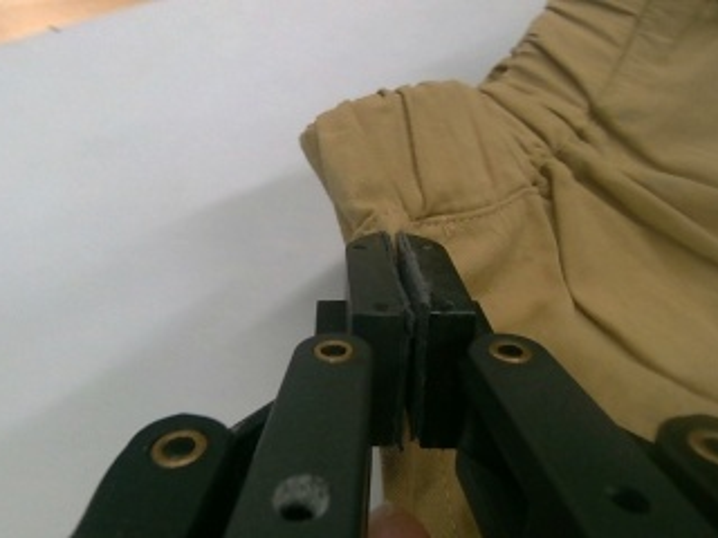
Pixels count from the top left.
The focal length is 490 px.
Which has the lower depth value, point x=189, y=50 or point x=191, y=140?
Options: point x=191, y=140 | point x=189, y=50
point x=191, y=140
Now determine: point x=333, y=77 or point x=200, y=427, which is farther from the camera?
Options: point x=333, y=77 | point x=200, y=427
point x=333, y=77
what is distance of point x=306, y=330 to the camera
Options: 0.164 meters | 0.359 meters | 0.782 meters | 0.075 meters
0.164 meters
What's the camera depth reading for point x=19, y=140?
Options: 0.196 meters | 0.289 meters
0.196 meters
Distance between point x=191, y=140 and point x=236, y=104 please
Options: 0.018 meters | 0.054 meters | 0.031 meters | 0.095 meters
0.031 meters
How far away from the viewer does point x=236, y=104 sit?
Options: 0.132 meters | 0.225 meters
0.225 meters
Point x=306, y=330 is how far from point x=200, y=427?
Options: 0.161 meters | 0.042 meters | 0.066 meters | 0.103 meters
0.103 meters
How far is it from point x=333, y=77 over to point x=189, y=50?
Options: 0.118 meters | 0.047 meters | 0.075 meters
0.075 meters
